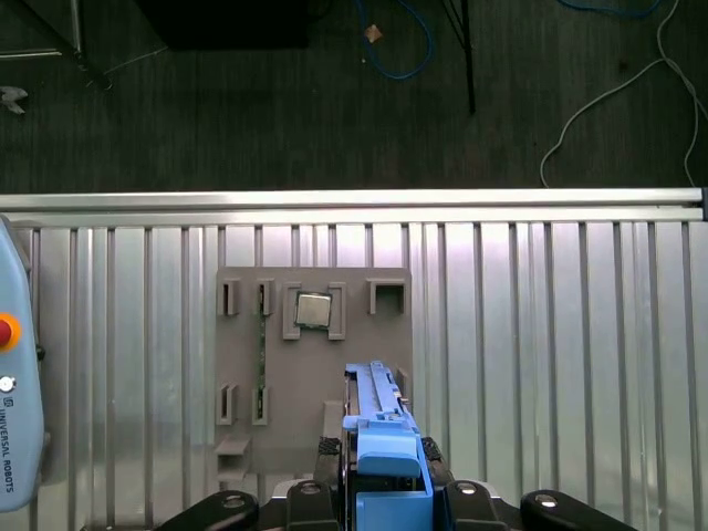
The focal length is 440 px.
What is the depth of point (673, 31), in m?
1.358
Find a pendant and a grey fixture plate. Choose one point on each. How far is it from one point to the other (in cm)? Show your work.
Pendant: at (17, 376), depth ≈ 41.6 cm
Grey fixture plate: at (312, 365), depth ≈ 45.8 cm
Difference in the image plane ≈ 28.1 cm
Depth difference = 45.8 - 41.6 = 4.2 cm
Distance = sqrt(difference in the image plane^2 + depth difference^2) = sqrt(28.1^2 + 4.2^2) = 28.4 cm
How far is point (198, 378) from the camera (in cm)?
46.3
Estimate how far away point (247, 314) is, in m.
0.457
